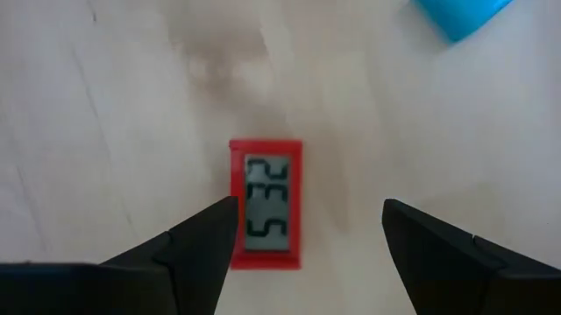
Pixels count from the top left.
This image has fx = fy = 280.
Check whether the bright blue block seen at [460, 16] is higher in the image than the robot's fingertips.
Yes.
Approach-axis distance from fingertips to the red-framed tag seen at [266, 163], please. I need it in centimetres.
The axial distance from the jaws to the red-framed tag seen at [266, 163] is 2.9 centimetres.
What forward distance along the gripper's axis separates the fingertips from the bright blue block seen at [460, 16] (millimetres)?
Depth-wise, along the approach, the bright blue block seen at [460, 16] lies in front of the fingers by 52 millimetres.
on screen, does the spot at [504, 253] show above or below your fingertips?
In the image, the spot at [504, 253] is below the fingertips.
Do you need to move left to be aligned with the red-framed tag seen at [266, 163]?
Yes.
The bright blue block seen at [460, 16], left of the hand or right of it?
The side of the gripper that the bright blue block seen at [460, 16] is on is the right.
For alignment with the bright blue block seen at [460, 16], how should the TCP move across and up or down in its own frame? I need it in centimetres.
To line the gripper up with the bright blue block seen at [460, 16] in its own frame, it should move 7.4 centimetres to the right and 7.4 centimetres up.
